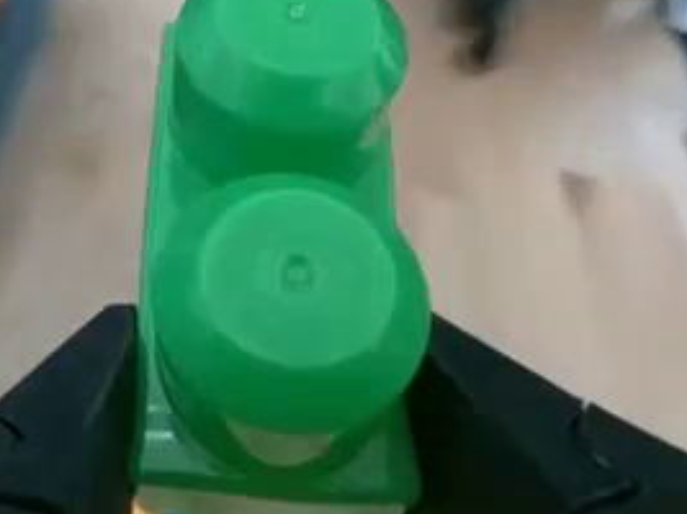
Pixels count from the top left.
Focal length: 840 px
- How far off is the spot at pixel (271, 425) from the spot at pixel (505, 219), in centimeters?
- It's about 28.2 cm.
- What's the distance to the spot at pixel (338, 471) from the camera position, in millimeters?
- 91 mm, roughly.
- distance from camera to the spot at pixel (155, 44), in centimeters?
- It's roughly 35.9 cm from the lens.
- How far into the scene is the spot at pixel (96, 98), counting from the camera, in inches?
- Its depth is about 12.8 in.
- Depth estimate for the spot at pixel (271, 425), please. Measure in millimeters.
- Around 76 mm.
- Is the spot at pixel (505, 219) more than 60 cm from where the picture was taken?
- No
